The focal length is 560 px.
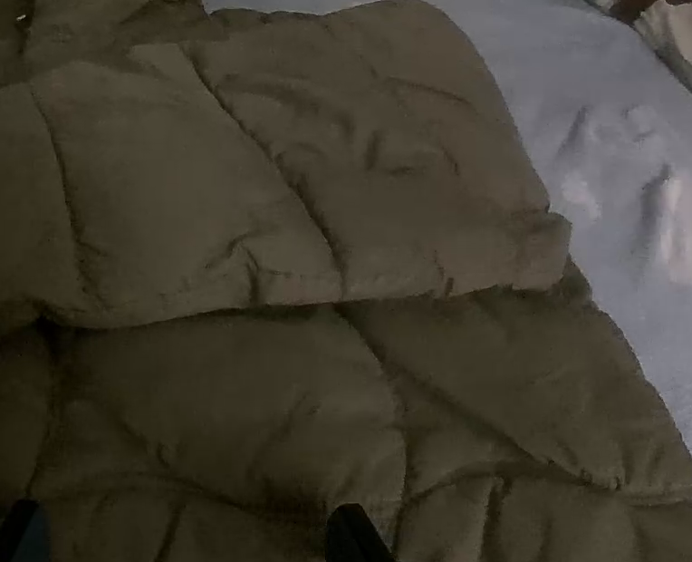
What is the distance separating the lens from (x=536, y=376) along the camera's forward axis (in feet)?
0.550

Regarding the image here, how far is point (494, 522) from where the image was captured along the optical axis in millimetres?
134

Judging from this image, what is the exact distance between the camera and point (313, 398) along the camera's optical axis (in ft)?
0.480

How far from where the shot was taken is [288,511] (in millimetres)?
128

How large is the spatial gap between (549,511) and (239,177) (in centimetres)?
14.0

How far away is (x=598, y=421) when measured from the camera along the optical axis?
0.159 m

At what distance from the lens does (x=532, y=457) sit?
0.147 metres

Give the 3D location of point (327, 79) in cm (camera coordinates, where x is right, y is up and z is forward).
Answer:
(-0.4, 9.0, 23.8)

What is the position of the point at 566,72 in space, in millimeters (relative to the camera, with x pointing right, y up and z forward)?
(194, 176, 421)

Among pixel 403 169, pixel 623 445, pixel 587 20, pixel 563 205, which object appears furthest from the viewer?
pixel 587 20

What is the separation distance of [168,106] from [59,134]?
4.7 cm

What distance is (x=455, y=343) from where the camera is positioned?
0.568 ft

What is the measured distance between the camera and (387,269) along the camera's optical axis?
0.172 meters

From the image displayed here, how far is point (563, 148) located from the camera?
331mm

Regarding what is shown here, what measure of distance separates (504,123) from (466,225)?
87 millimetres

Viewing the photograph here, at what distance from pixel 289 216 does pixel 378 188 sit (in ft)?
0.120

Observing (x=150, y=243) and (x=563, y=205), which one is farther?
(x=563, y=205)

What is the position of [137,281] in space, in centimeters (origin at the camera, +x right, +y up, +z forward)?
(-5.7, 0.1, 14.6)

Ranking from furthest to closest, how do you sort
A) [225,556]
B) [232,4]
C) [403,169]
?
[232,4] > [403,169] > [225,556]

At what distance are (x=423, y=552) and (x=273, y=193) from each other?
4.59 inches

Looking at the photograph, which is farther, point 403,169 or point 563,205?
point 563,205

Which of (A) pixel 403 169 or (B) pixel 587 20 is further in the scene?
(B) pixel 587 20

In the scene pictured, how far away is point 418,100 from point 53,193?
0.514ft
